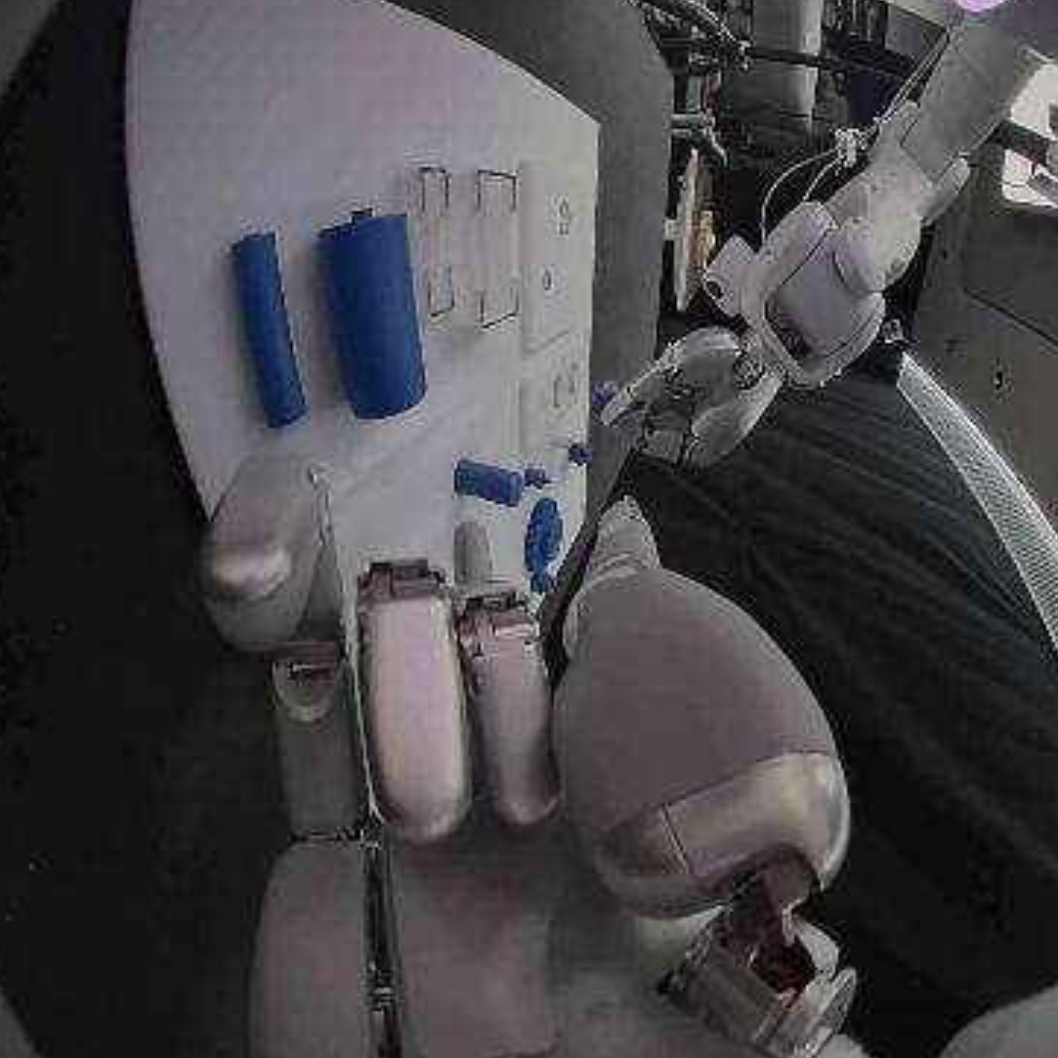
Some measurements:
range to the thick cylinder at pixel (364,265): 10.6 centimetres.
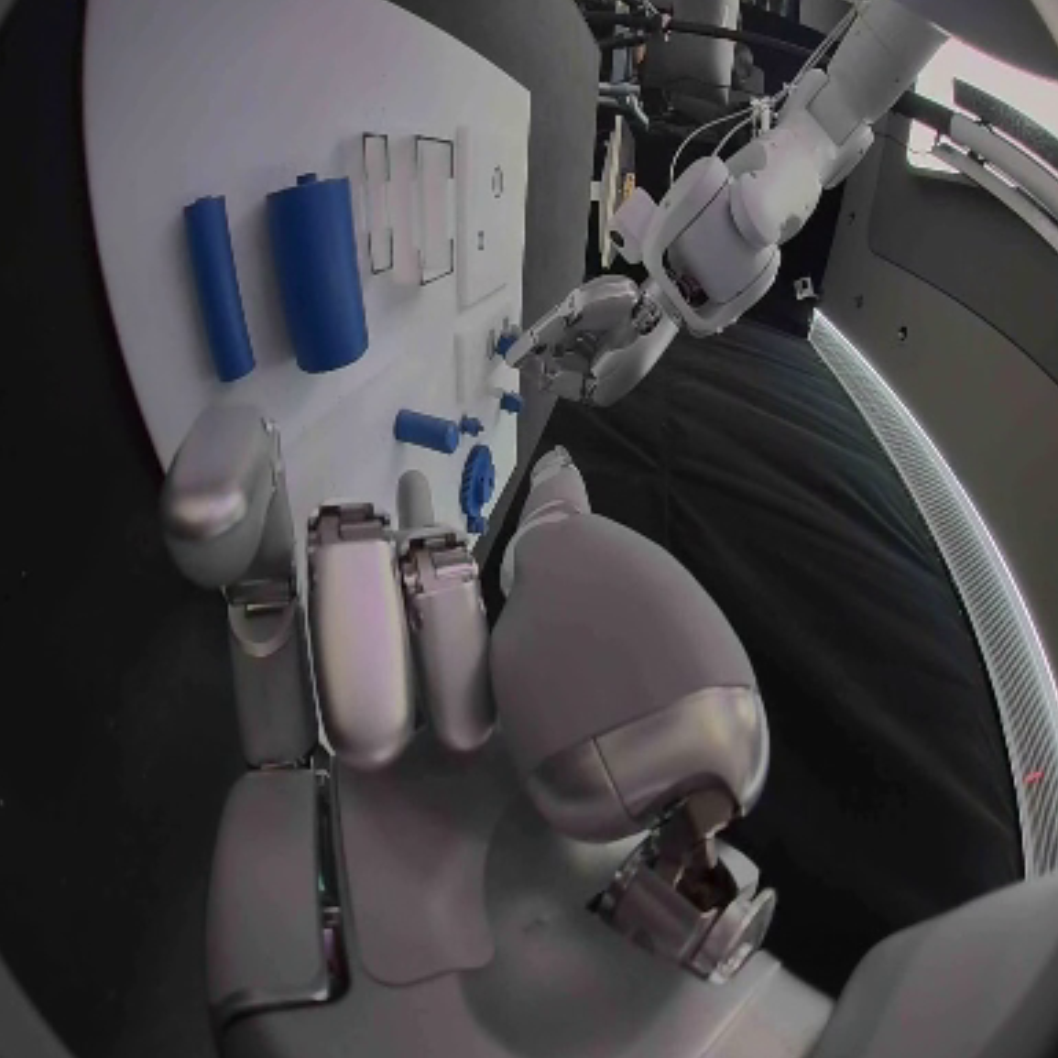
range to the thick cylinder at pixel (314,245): 10.7 centimetres.
